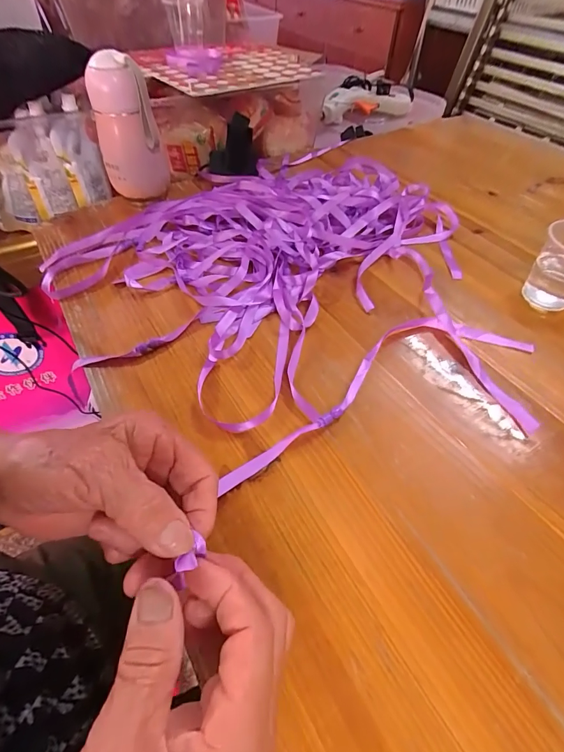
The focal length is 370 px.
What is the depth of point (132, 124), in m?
0.40
